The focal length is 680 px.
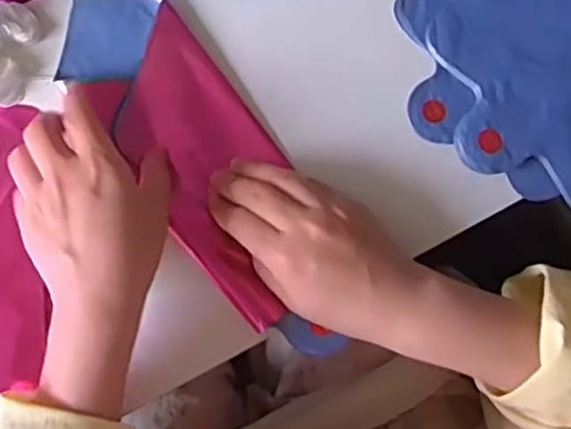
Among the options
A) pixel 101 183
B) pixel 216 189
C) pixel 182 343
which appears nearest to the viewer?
pixel 101 183

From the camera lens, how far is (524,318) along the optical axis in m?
0.402

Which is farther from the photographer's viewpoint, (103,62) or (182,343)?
(182,343)

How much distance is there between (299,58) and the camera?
44.6 centimetres

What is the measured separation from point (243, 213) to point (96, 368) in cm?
11.9

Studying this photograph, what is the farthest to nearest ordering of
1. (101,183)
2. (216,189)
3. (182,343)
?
(182,343)
(216,189)
(101,183)

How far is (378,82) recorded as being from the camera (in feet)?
1.469

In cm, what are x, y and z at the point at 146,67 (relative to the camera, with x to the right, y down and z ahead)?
(-8.8, -9.4, 42.4)

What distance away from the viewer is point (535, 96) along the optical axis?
0.443 m

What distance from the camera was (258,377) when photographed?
0.633 m

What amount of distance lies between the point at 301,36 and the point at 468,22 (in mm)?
109

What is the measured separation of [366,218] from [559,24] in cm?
18.9

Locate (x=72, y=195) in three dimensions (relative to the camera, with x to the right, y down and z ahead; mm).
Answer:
(-116, -10, 362)

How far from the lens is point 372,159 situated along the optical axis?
44.1 cm

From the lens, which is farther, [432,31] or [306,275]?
[432,31]

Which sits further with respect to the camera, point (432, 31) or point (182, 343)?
point (182, 343)

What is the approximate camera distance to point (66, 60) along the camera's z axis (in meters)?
0.429

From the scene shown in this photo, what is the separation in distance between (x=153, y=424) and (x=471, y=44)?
14.23 inches

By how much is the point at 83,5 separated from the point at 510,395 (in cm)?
35.1

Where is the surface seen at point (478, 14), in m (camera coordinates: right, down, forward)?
(0.126, -0.131, 0.451)

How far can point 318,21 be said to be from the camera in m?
0.447

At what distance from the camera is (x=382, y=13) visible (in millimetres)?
454

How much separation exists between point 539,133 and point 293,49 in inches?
6.55
